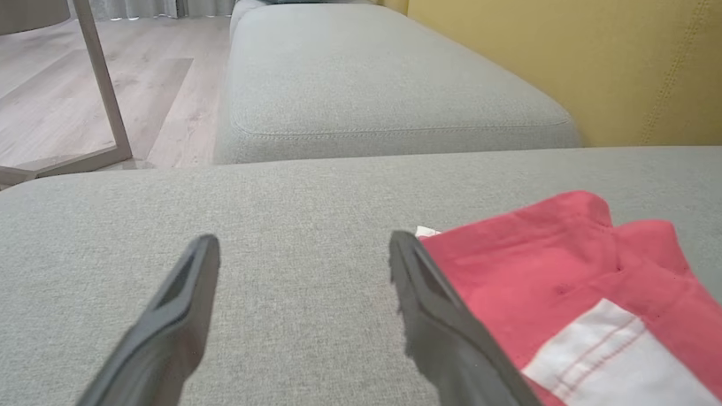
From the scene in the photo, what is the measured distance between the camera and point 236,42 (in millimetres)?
1087

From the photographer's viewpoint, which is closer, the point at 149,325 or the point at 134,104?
the point at 149,325

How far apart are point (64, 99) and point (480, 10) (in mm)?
1588

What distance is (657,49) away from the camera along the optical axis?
635 millimetres

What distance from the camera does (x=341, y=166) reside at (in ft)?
1.425

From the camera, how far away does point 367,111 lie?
2.095ft

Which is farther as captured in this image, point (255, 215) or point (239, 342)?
point (255, 215)

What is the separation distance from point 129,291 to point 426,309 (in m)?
0.237

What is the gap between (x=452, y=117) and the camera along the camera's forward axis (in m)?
0.656

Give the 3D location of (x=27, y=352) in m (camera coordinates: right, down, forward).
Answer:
(-0.185, 0.084, 0.214)

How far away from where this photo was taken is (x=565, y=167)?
0.443 m

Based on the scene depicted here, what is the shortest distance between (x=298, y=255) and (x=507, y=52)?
0.834 metres

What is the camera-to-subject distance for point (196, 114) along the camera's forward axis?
154.5 centimetres

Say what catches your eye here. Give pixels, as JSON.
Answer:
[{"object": "garment", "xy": [621, 349]}]

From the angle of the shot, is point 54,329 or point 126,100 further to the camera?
point 126,100

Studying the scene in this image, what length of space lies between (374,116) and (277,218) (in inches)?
13.49

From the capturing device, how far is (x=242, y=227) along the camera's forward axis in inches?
12.61

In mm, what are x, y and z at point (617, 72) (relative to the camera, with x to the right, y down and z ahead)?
(379, -194, 692)
